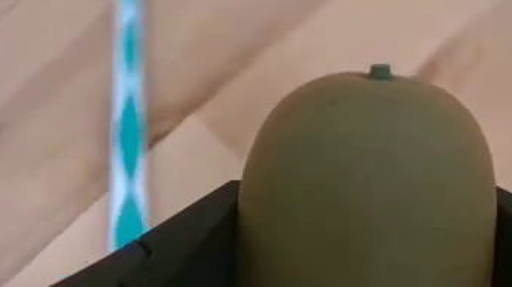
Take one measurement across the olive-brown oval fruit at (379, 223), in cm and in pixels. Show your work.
Physical size ≈ 4.6 cm
Edge pixels: (238, 223), (494, 223)
Apparent size = 494 − 238 = 256 px
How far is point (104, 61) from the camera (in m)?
0.165
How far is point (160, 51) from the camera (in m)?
0.168
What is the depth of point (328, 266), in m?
0.077
